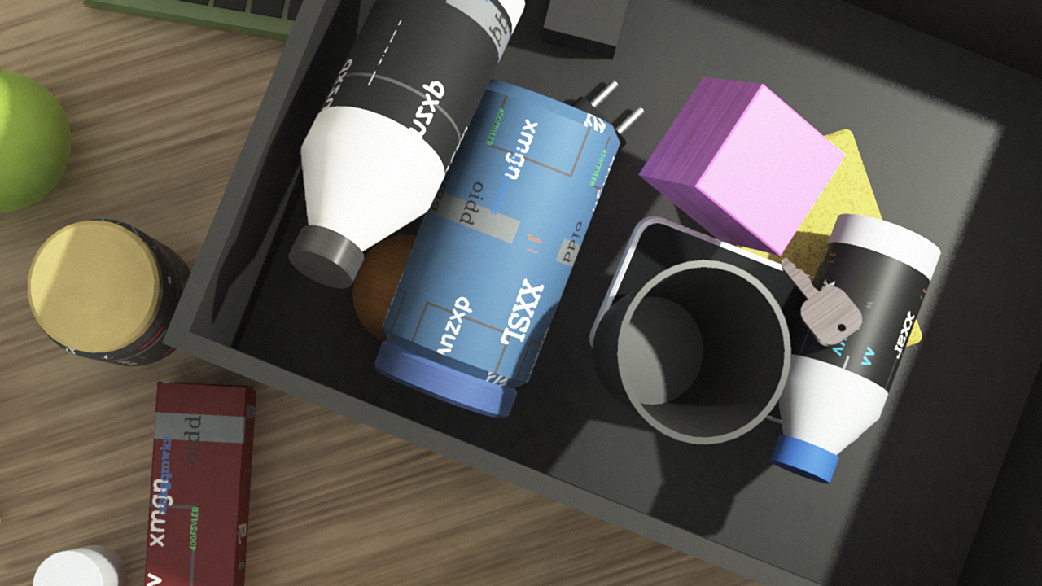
<question>How far apart, point to point, are the spot at pixel (225, 531) and the block located at (742, 164)? [centimetres] Leave out the unit.</question>
<answer>31</answer>
<question>How far apart, point to point, are the bottle located at (864, 360) and the key located at (824, 308)? [centimetres] Leave out the unit.</question>
<answer>3</answer>
<question>How far apart, point to point, are the spot at pixel (32, 200) and the cup located at (695, 352)? [centimetres] Leave out the unit.</question>
<answer>34</answer>
<question>How far apart, point to point, are the spot at pixel (952, 522) and the spot at pixel (333, 443)? [centimetres] Leave out the unit.</question>
<answer>32</answer>
<question>How far apart, point to point, are the spot at pixel (514, 450) and the spot at pixel (786, 315)? [centimetres] Leave out the unit.</question>
<answer>16</answer>
<question>How much distance separates the camera from the key located at (824, 308)? [centimetres] Leave out the unit.</question>
<answer>102</answer>
<question>So how far away from us is the bottle located at (864, 360) in this picture? [centimetres] Leave out the unit.</question>
<answer>102</answer>
<question>Please report the distance between the lens and the cup located at (695, 352). [centimetres] Leave out the unit.</question>
<answer>104</answer>
